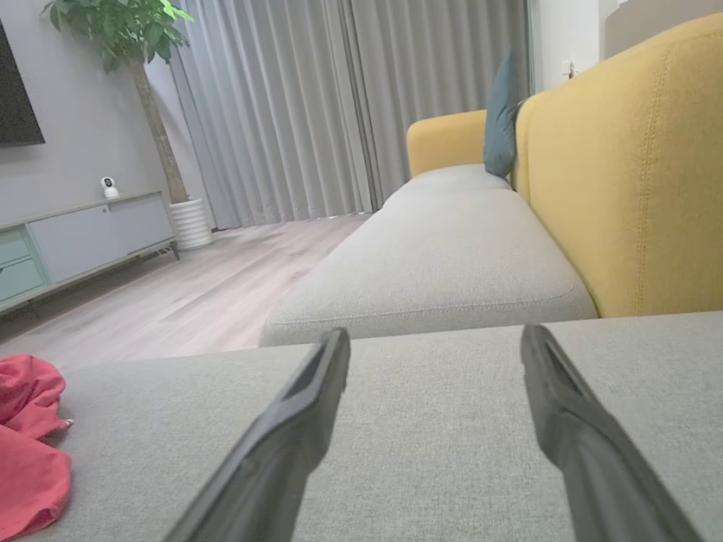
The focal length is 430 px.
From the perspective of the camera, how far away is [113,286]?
111.12 inches

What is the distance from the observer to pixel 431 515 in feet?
0.743

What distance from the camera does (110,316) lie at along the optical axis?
7.181 ft

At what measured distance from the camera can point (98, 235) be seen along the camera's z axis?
2.650m

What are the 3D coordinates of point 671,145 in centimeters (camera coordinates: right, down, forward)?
(35.7, -14.8, 45.4)

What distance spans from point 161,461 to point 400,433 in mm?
188

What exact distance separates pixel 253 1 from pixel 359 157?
1.445 metres

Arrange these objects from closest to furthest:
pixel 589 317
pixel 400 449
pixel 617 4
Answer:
pixel 400 449 < pixel 589 317 < pixel 617 4

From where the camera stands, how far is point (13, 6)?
275.6 cm

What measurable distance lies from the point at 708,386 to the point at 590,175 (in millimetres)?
461

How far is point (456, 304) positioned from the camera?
0.637 m

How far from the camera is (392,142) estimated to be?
3.734 m

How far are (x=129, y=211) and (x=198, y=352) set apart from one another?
5.652 ft

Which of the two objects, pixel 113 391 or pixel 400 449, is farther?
pixel 113 391

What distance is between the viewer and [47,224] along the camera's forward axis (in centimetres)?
237.9

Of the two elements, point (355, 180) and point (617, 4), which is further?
point (355, 180)

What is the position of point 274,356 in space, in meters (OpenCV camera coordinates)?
(-0.099, 0.100, 0.510)

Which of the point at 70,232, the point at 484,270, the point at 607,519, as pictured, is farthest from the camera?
the point at 70,232

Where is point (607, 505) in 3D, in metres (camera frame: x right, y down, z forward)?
(0.038, 0.037, 0.059)

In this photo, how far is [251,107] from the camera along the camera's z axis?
395.1 centimetres

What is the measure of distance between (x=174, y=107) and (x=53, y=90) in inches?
45.06

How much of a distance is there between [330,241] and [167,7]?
1.967 m

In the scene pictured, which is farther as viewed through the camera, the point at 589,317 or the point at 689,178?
the point at 589,317
